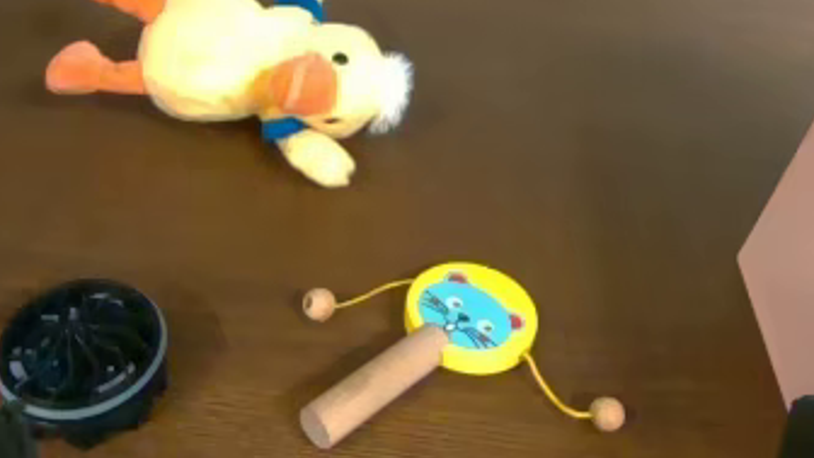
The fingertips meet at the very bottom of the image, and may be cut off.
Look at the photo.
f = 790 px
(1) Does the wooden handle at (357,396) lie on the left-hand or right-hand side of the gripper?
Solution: left
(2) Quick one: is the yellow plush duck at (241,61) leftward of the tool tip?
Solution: yes
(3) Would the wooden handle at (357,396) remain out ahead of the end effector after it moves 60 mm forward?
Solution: yes
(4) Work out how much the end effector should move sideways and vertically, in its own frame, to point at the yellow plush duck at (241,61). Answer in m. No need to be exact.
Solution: left 0.07, then down 0.04
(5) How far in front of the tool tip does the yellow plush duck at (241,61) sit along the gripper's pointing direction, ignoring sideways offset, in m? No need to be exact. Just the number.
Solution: 0.25
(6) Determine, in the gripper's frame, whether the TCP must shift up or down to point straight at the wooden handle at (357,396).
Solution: down
